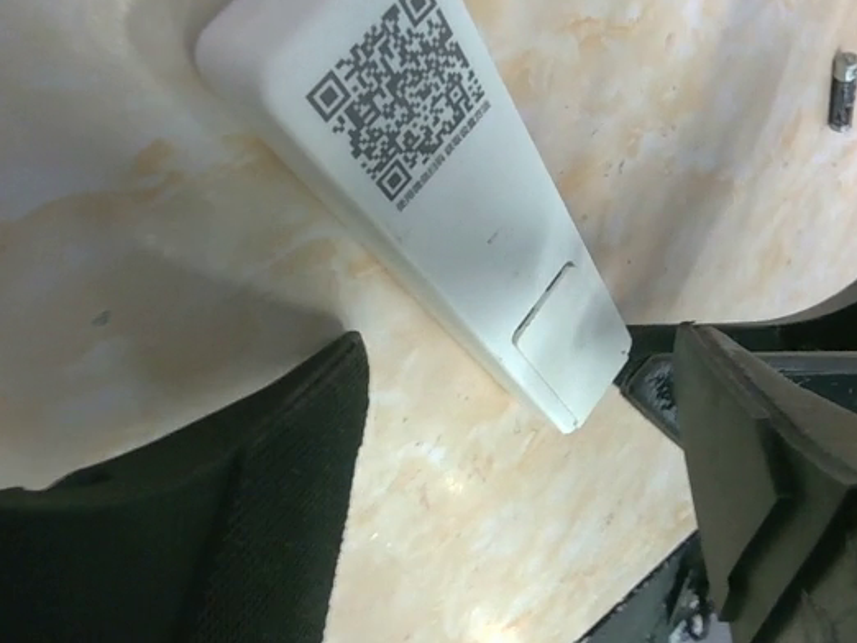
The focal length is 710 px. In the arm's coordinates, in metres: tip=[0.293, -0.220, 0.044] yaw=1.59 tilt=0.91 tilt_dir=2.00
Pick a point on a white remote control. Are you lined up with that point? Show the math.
White remote control: pixel (342, 48)
Going straight down, the gripper lands at: (497, 327)
Error right in the image ≈ -0.031 m
Error up in the image ≈ 0.068 m
Image right, in the arm's axes = (cos(yaw), sin(yaw)) = (cos(1.59), sin(1.59)) = (-0.019, 1.000)
Image up, in the arm's axes = (-sin(yaw), cos(yaw)) = (-1.000, -0.019)
Move = error right × image right + error up × image up = -0.031 × (-0.019, 1.000) + 0.068 × (-1.000, -0.019) = (-0.067, -0.032) m
Goal = tip + move = (0.293, -0.220) + (-0.067, -0.032) = (0.226, -0.252) m
Length of the move = √((-0.067)² + (-0.032)²) = 0.074 m
Lined up (within 0.02 m)? 0.074 ≥ 0.02, so no
